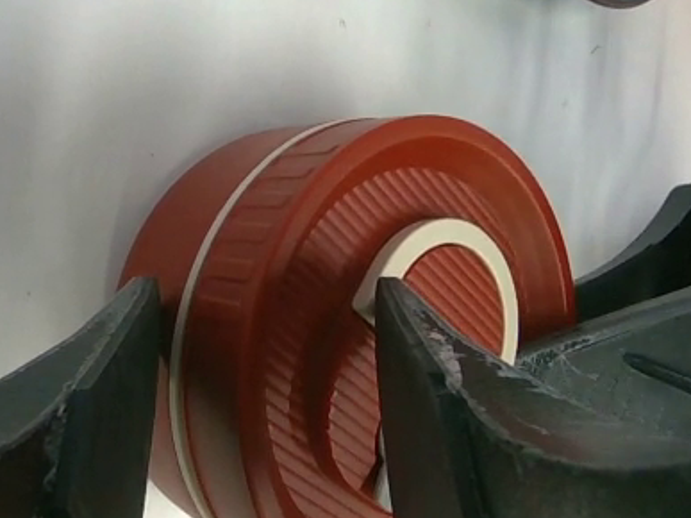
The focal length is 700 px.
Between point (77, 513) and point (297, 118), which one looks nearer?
point (77, 513)

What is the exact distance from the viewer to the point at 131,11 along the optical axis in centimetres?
17.0

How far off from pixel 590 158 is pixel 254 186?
23.6cm

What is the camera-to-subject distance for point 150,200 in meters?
0.18

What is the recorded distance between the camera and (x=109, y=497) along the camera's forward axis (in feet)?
0.32

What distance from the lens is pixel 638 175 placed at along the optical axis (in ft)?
1.25

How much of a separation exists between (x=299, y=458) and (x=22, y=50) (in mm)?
110

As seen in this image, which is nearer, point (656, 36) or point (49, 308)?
point (49, 308)

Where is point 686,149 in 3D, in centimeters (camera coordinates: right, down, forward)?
(19.7, -6.5, 41.9)

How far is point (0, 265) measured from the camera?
0.15 m

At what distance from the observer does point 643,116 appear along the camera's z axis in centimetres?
37.9

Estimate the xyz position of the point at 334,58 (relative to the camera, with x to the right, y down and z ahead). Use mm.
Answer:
(-4, -65, 220)

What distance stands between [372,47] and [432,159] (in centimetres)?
8.0

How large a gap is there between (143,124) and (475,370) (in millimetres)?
117

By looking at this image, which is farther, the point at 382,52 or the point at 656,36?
the point at 656,36

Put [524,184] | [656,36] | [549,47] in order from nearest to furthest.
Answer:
1. [524,184]
2. [549,47]
3. [656,36]

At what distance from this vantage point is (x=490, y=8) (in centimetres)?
27.6

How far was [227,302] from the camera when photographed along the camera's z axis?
13.6 cm

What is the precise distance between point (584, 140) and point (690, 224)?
89mm

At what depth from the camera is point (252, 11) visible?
0.20 meters

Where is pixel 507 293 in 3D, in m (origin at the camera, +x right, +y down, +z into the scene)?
(0.041, 0.009, 0.185)

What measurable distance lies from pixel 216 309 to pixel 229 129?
0.247 feet

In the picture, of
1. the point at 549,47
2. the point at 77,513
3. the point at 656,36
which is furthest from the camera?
the point at 656,36
